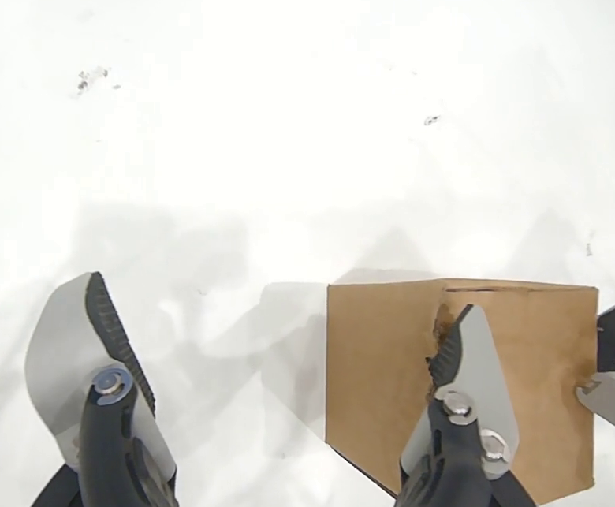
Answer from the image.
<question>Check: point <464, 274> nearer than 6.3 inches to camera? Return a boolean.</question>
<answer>false</answer>
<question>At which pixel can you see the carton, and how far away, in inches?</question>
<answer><372, 365>, 6.0 inches</answer>
